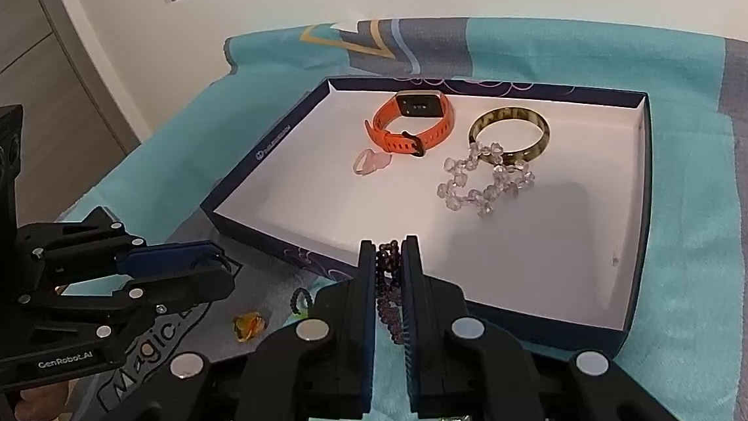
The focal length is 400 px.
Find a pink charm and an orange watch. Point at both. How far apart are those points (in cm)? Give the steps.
Pink charm: pixel (369, 159), depth: about 31.6 cm
Orange watch: pixel (413, 103), depth: about 34.3 cm
Gap across the image: about 6.0 cm
Depth gap = 34.3 - 31.6 = 2.7 cm
Total distance = sqrt(gap across the image^2 + depth gap^2) = sqrt(6.0^2 + 2.7^2) = 6.6 cm
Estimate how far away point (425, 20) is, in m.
0.415
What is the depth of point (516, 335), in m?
0.173
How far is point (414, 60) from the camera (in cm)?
44.5
